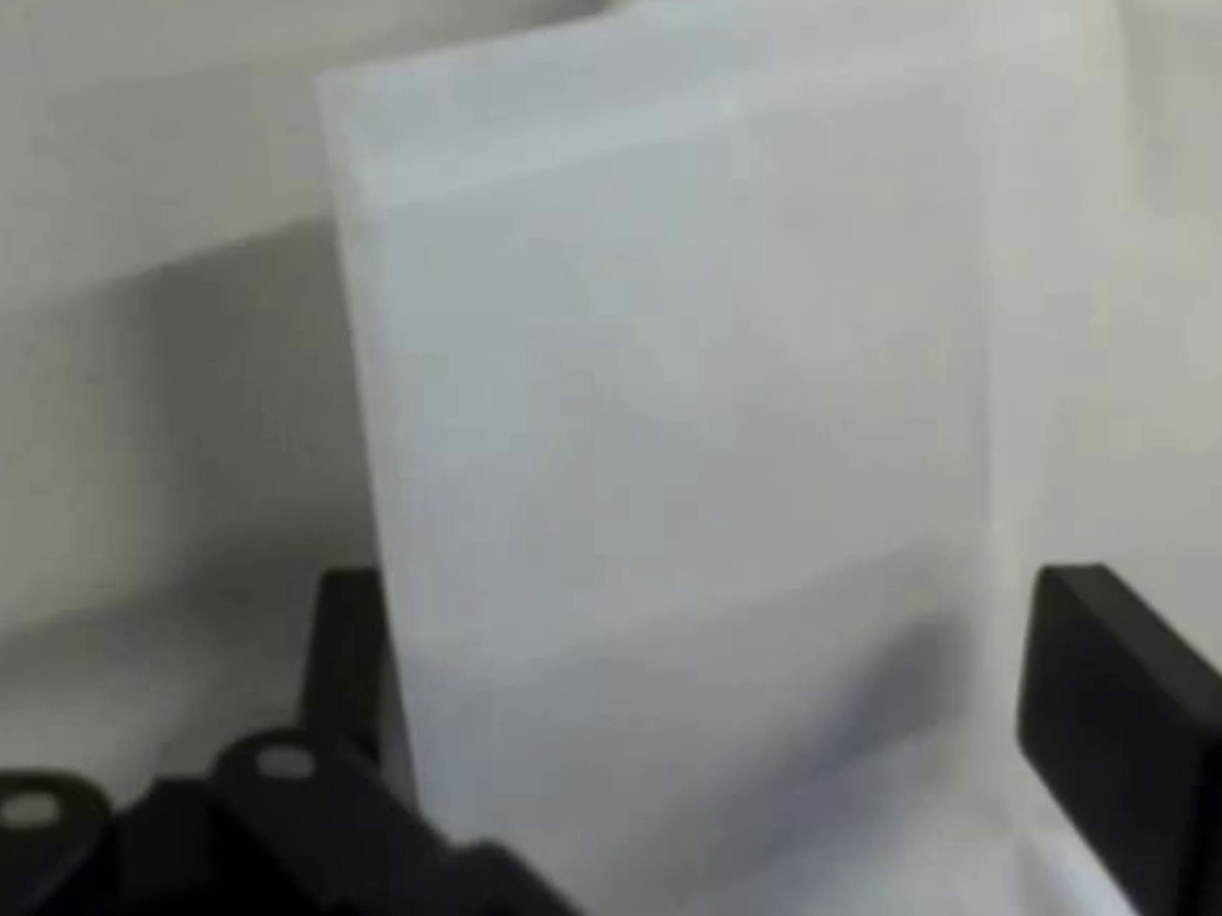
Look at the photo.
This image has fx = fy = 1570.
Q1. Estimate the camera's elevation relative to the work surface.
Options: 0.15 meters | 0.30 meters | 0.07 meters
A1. 0.15 meters

